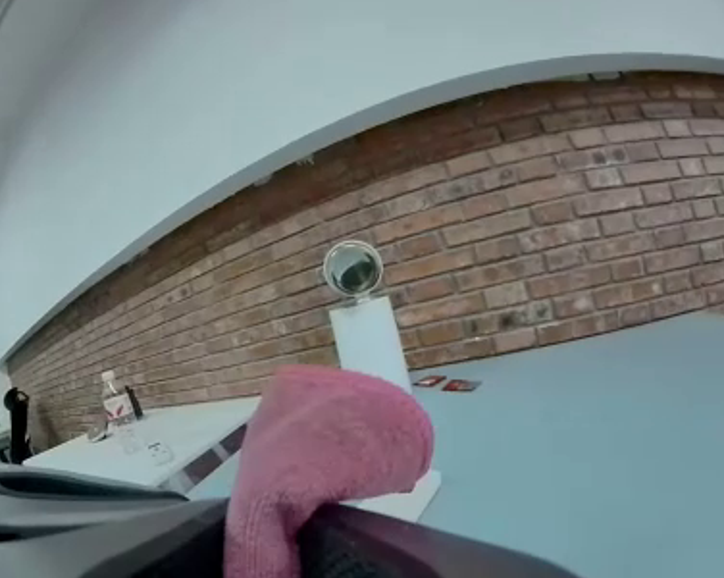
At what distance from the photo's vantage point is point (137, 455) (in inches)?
18.35

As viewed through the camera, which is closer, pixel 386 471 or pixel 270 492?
pixel 270 492

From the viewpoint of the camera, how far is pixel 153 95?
2.756 ft

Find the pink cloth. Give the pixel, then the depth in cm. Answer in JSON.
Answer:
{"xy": [326, 428], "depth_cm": 8.8}

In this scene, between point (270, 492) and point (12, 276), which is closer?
point (270, 492)

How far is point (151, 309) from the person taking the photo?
3.241 ft

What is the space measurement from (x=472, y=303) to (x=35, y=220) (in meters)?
2.177

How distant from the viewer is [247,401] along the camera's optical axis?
2.781 feet

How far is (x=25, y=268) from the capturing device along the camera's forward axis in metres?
1.070

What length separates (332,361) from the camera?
2.769ft

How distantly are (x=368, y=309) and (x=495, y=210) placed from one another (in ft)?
1.496

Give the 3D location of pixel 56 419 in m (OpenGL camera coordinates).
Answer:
(-2.222, -0.881, -1.226)

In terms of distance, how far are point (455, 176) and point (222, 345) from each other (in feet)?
2.895

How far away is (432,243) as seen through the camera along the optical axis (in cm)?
80.3

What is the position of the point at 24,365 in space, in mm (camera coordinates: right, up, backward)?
(-2828, -494, -1344)

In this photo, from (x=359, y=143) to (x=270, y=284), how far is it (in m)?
0.488

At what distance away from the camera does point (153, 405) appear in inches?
38.99

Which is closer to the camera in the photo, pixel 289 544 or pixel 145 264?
pixel 289 544
